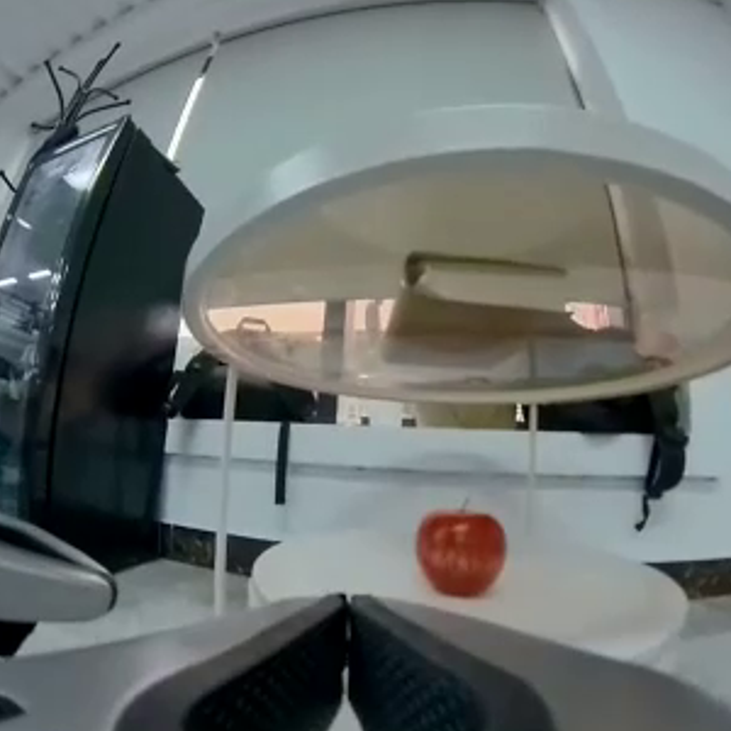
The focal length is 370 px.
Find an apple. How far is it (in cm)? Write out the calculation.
Pixel: (464, 551)
Edge pixels: (417, 554), (505, 554)
Apparent span = 505 − 417 = 88 px
Real span ≈ 7.3 cm
Distance = focal length × real span / apparent span = 370 × 7.3 / 88 = 30.7 cm
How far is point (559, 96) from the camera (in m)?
1.075
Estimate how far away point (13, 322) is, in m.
0.631
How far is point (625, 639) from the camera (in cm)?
19.4
